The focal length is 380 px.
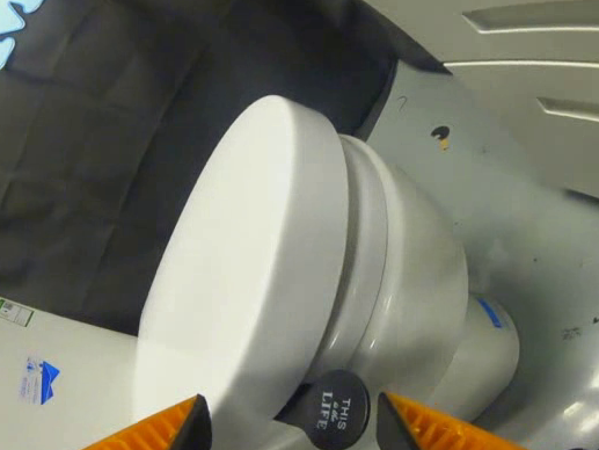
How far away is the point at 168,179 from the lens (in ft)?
3.267

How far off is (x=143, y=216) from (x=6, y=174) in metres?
0.451

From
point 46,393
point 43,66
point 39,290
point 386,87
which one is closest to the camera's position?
point 46,393

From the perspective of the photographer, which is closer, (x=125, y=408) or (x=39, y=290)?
(x=125, y=408)

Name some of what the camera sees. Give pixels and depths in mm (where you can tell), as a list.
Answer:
- round black disc (335, 411)
- grey ribbed panel (587, 43): 158 mm
- tank (8, 379): 353 mm
- grey floor (587, 310): 400 mm

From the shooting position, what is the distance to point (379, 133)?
3.533 feet

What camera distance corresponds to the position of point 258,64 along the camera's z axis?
988mm

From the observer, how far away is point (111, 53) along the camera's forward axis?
85.1 centimetres

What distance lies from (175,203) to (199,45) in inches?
20.33

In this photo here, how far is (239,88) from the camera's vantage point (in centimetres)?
99.1

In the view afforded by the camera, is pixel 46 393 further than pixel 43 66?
No

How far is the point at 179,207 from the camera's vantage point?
1024 millimetres

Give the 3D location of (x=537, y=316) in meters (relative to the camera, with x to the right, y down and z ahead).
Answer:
(0.351, 0.149, 0.467)

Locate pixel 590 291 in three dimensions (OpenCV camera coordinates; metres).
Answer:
(0.406, 0.100, 0.409)

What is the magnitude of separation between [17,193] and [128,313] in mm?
536

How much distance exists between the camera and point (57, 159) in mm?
881

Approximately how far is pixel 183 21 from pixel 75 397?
3.415ft

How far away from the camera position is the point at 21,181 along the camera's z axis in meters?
0.859
